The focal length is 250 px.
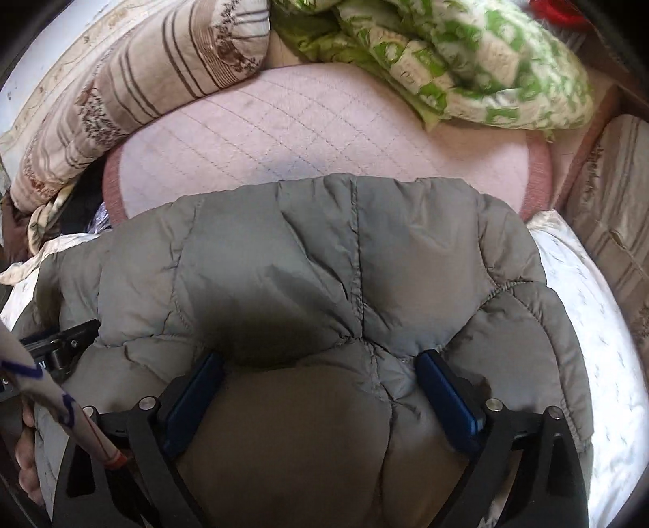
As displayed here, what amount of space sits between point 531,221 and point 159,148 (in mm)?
579

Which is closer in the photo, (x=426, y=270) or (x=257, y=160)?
(x=426, y=270)

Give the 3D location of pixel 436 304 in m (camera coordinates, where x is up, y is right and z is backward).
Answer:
(-0.011, 0.051, -0.102)

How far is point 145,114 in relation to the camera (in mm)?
233

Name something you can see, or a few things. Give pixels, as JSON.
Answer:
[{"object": "green leaf-print blanket", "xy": [467, 61]}]

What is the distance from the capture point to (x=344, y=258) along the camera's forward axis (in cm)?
11.0

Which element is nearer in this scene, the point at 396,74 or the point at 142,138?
the point at 396,74

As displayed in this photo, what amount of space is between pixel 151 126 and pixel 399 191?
370 mm

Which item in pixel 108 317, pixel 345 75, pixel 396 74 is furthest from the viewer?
pixel 345 75

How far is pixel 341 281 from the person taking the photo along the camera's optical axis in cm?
10.9

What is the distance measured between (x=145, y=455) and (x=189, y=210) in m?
0.12

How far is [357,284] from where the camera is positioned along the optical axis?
10.9 cm

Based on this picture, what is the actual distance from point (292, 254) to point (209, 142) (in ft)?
0.83

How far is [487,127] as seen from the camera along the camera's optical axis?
0.23 metres

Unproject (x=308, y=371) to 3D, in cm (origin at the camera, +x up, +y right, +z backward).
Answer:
(-3.9, -0.6, -10.2)

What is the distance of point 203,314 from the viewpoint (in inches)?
4.28

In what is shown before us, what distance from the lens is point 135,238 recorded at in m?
0.12

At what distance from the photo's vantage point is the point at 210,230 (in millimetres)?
115
